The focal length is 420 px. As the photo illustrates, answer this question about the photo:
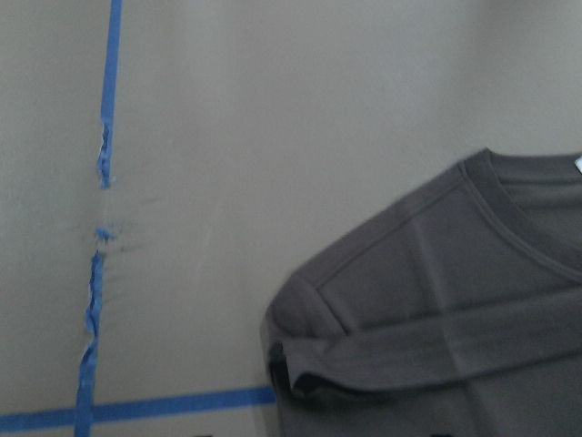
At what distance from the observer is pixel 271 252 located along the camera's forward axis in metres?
0.27

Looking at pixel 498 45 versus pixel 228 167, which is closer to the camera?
pixel 228 167

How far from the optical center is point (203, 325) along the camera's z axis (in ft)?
0.82

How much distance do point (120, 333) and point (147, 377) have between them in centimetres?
3.1

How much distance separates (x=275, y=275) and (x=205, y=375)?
0.07m

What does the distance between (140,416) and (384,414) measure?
0.13m

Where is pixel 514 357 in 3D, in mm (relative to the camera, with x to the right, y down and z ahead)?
(126, 77, 239)

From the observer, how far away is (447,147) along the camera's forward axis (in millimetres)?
295

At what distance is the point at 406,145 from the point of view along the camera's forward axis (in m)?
0.30

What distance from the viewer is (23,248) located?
0.27 metres

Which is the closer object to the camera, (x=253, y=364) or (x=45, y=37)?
(x=253, y=364)

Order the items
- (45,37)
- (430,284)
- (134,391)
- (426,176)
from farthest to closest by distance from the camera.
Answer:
(45,37) > (426,176) > (430,284) > (134,391)

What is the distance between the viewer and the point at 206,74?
323 millimetres

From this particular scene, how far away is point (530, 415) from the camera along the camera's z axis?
9.00 inches

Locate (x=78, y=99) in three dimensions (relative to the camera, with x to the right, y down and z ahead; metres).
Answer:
(-0.159, -0.090, 0.315)

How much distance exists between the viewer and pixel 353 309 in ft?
0.83

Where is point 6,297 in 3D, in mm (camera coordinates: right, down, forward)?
(-175, 47, 258)

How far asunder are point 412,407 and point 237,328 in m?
0.11

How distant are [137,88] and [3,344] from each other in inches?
7.62

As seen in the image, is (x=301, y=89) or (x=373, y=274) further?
(x=301, y=89)

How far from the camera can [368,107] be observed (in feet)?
1.02

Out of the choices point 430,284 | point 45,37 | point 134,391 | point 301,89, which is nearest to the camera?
point 134,391

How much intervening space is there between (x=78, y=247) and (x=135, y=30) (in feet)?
0.60
